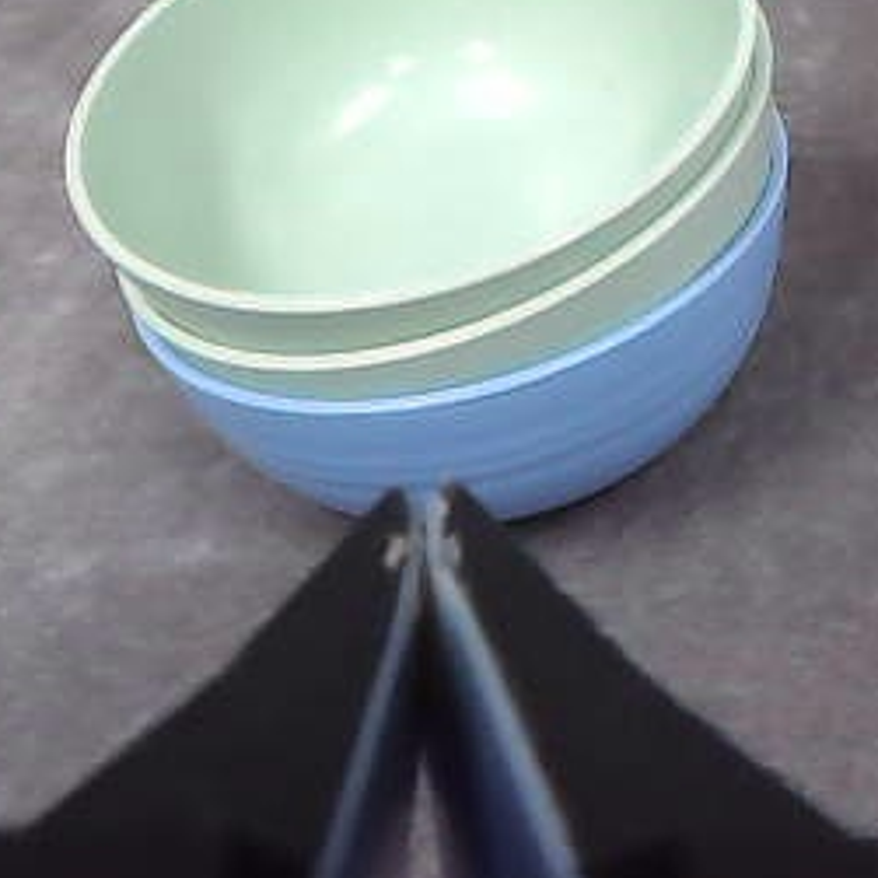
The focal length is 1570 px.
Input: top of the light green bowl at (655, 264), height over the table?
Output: The top of the light green bowl at (655, 264) is 68 mm above the table.
